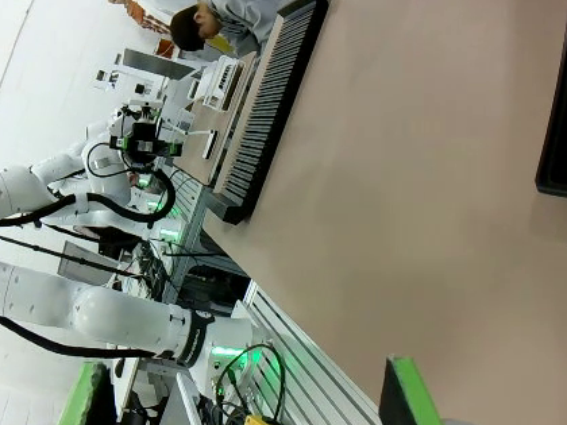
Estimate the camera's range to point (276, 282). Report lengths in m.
About 0.695 metres from the camera.

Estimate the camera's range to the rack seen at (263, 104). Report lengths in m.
About 0.959 metres from the camera.

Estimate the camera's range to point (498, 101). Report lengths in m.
About 0.393 metres from the camera.

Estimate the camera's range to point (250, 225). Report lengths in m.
About 0.866 metres from the camera.

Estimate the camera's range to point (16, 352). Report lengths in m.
About 3.982 metres from the camera.

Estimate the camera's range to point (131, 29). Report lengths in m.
About 4.536 metres from the camera.

